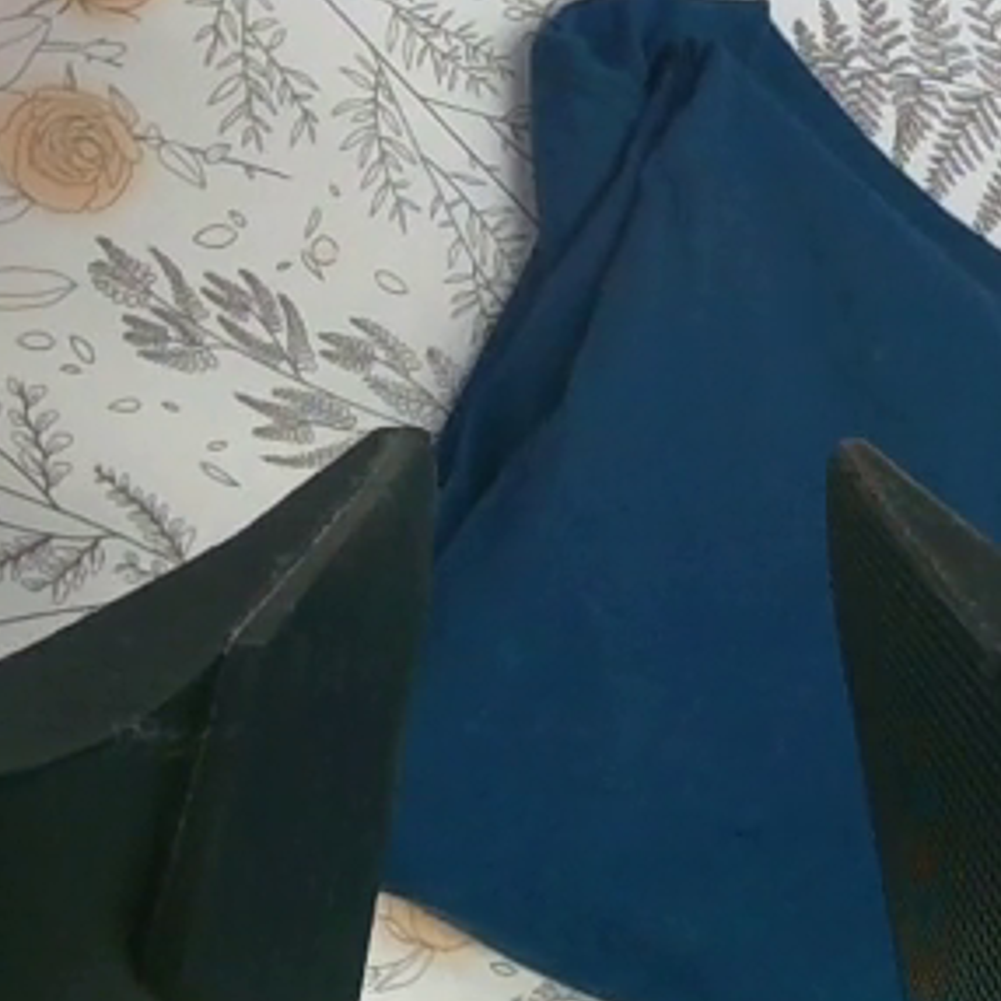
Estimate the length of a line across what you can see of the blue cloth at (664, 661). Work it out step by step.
Real size ≈ 22.0 cm
Endpoints: (461, 923), (988, 246)
Size in pixels = √((988 − 461)² + (923 − 246)²) = 858 px
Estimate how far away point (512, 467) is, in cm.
31.3
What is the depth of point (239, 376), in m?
0.291
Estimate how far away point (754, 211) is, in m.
0.343
